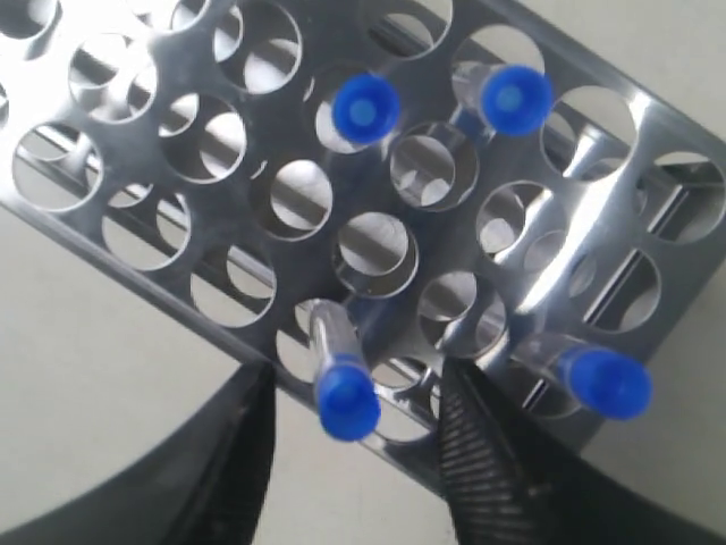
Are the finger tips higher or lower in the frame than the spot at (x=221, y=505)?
higher
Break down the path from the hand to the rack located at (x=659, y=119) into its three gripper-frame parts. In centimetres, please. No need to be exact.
7 centimeters to the right / 5 centimeters up / 3 centimeters forward
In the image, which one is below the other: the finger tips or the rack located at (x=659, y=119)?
the finger tips
